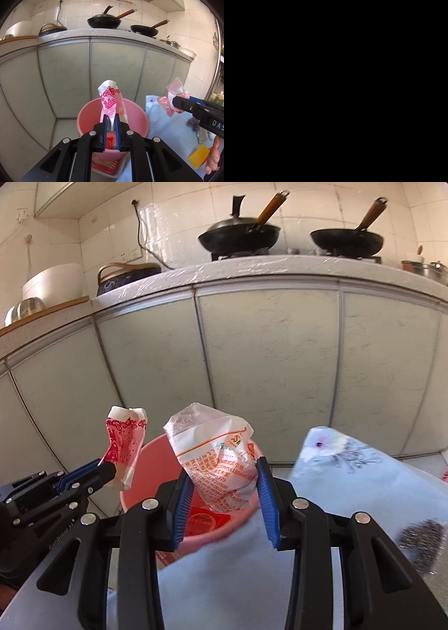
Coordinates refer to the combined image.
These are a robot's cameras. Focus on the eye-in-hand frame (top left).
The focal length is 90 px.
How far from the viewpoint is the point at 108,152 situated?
165 millimetres

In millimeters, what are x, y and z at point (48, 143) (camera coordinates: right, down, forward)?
(-491, 375, 461)

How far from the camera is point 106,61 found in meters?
0.537

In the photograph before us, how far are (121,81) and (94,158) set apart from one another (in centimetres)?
53.7

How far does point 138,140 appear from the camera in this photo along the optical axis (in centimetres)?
6.7

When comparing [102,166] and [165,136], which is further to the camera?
[102,166]

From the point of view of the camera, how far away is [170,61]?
62.3cm

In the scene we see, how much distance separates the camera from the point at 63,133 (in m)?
0.636

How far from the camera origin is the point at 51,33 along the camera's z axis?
1.333 ft

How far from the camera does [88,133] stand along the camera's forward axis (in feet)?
0.255

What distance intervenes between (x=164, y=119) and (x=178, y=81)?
0.697ft

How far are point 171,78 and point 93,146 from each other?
962mm

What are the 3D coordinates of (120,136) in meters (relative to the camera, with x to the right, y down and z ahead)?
(0.009, 0.039, 0.076)

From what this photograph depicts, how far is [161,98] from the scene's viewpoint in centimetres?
14.8

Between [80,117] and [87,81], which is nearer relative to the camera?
[80,117]

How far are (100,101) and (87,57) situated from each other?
327 mm

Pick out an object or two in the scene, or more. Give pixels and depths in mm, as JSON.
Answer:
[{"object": "pink bucket", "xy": [89, 112], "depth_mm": 306}]

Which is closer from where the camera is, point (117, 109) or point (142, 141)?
point (142, 141)
